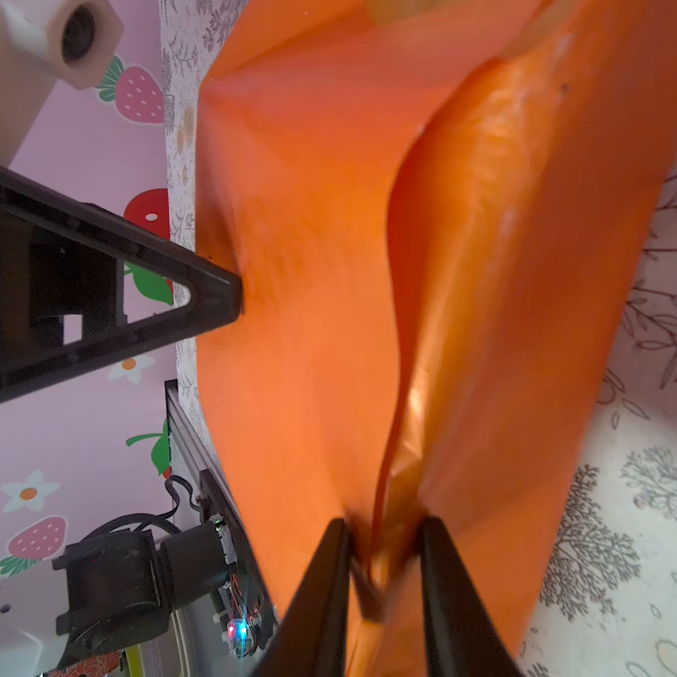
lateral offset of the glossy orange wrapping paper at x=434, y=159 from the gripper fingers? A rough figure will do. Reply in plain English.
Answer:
Probably 8 millimeters to the right.
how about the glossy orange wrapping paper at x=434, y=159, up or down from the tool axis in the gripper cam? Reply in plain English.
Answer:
In the picture, up.
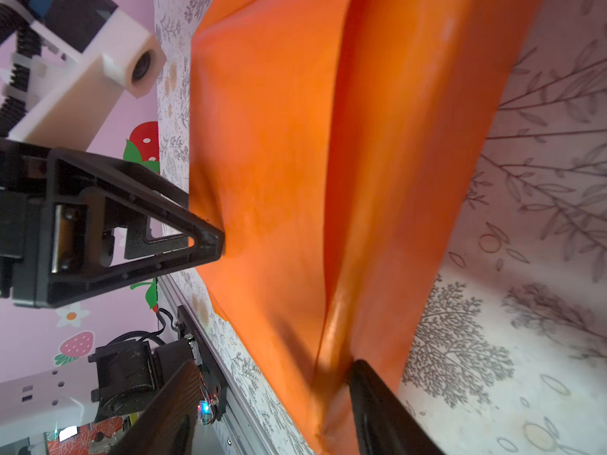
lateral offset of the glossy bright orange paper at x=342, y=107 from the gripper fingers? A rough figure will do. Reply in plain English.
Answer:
Probably 18 millimeters to the right.
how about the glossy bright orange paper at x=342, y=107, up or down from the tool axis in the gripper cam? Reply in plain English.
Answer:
In the picture, up.
